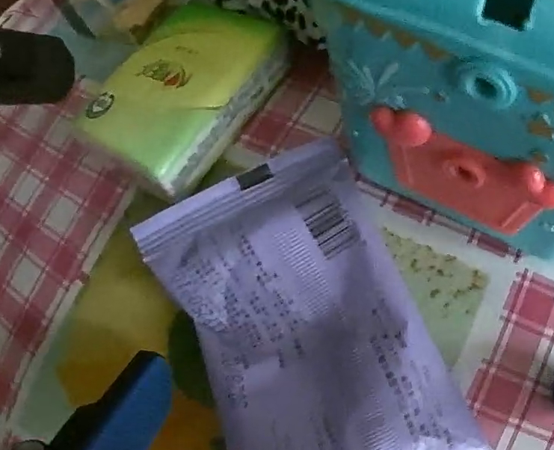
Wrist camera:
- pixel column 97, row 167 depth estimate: 0.15 meters.
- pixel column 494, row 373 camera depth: 0.10 meters.
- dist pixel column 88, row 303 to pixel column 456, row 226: 0.11 meters.
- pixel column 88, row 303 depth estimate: 0.13 meters.
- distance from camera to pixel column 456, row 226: 0.12 meters.
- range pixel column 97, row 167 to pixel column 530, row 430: 0.15 meters.
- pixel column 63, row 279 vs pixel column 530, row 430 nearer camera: Pixel column 530, row 430.
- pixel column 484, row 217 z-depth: 0.11 meters.
